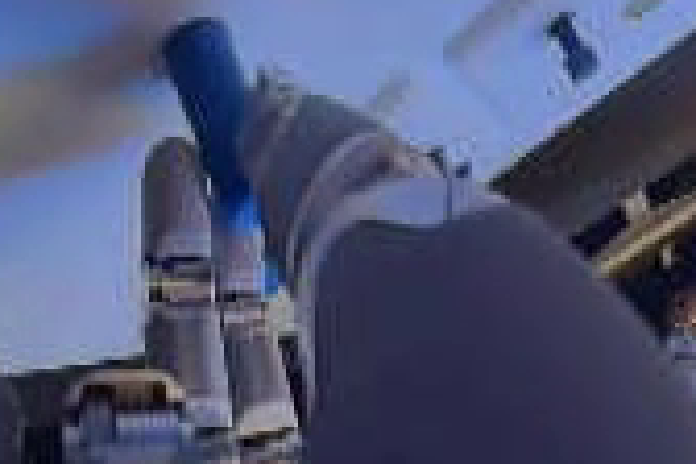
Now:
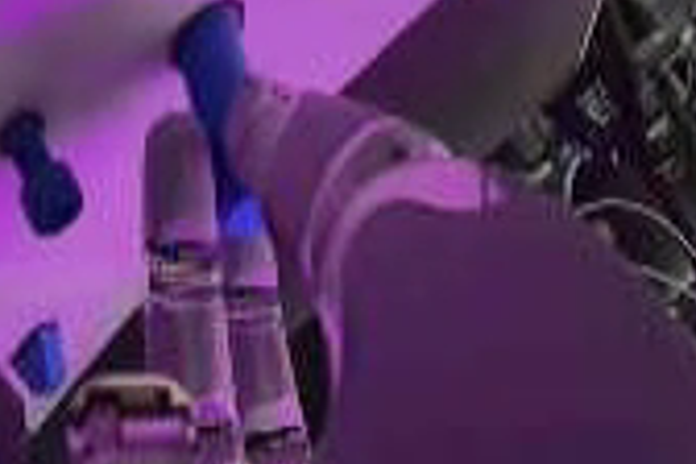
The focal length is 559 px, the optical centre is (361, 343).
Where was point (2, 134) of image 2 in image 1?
[553, 17]
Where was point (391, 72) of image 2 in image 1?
[687, 51]
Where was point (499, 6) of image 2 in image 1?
out of view
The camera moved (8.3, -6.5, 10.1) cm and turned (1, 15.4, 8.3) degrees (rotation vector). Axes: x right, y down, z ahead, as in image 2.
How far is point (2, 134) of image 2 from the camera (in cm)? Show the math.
In image 1: (553, 17)
Lens distortion: too large to triangulate
Estimated depth: about 10.4 cm
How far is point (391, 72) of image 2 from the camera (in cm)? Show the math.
In image 1: (687, 51)
Lens distortion: too large to triangulate
Estimated depth: about 24.7 cm
